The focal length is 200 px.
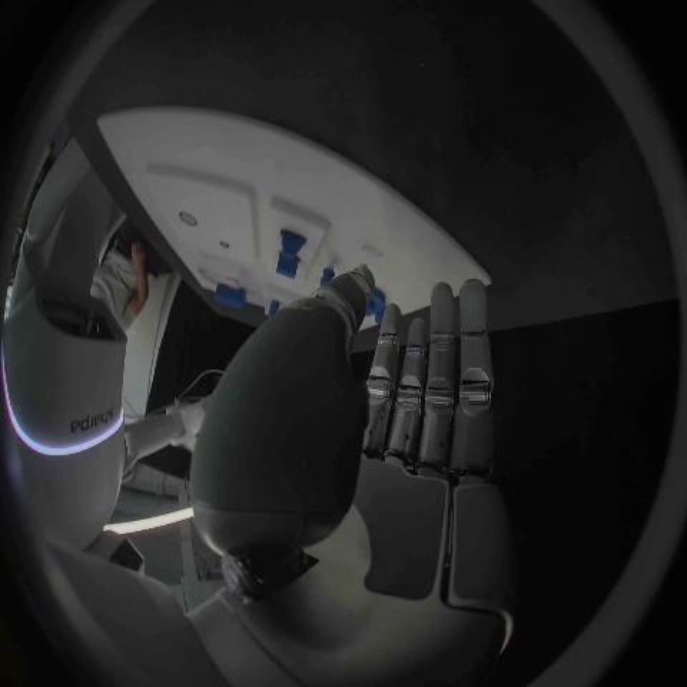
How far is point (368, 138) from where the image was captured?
8.9 centimetres

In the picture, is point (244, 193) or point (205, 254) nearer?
point (244, 193)

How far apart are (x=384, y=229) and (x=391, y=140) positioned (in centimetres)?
6.0

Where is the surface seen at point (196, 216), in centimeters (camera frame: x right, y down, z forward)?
(-15.1, -10.2, 14.4)

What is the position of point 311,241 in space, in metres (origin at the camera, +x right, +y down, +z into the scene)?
(-0.031, -0.074, 0.163)

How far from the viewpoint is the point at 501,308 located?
20.1 cm

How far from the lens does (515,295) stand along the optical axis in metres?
0.170

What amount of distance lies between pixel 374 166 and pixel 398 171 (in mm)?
16

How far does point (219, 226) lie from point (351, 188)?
139 millimetres

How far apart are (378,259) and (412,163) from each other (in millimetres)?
87

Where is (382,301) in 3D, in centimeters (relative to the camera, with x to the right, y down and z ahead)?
(4.7, -4.4, 24.4)

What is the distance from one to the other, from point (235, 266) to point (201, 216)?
0.106 m

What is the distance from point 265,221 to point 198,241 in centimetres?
11.1

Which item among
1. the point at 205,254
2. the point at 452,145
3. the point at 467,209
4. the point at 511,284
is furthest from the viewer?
the point at 205,254

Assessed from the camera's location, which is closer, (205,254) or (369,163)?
(369,163)

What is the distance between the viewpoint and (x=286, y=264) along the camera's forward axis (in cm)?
18.8

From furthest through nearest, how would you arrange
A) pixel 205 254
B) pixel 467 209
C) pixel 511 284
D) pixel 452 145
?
pixel 205 254 → pixel 511 284 → pixel 467 209 → pixel 452 145

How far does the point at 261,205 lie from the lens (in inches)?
5.57

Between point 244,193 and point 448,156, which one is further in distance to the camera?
point 244,193

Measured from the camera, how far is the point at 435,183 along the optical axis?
0.343 feet

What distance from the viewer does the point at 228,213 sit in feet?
0.463

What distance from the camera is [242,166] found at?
10.6cm

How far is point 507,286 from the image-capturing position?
6.45 inches
